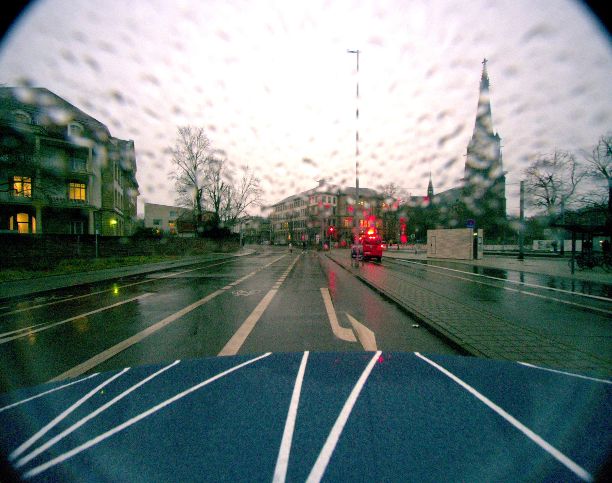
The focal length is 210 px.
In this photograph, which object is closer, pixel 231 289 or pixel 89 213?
pixel 231 289

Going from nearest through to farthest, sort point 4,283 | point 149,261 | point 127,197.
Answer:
1. point 4,283
2. point 149,261
3. point 127,197

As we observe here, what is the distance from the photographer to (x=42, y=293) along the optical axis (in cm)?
739

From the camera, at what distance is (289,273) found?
1195cm

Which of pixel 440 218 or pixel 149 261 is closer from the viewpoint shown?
pixel 149 261

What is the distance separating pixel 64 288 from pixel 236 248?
31.9m

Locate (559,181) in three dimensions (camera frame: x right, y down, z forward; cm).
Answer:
(5332, -1313, 4538)

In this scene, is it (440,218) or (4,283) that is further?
(440,218)

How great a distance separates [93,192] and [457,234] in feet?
141

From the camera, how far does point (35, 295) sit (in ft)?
23.3

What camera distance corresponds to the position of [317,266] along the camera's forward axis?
14.8 meters

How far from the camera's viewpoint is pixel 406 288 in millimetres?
6964

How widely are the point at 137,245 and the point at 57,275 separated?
14.9 meters

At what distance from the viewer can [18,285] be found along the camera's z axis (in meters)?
8.54

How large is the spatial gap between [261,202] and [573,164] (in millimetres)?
59918

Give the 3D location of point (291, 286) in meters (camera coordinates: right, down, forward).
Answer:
(-0.58, 1.64, 8.19)

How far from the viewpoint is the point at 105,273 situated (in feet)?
38.9

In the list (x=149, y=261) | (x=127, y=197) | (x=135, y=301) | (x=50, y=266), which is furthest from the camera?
(x=127, y=197)

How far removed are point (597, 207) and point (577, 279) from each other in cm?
5633

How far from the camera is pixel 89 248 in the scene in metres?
21.1

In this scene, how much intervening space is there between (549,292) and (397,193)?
68.0 m

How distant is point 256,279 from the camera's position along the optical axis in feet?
33.1

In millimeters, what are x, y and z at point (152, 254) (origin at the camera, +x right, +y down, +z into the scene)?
(-14722, 1015, 20496)
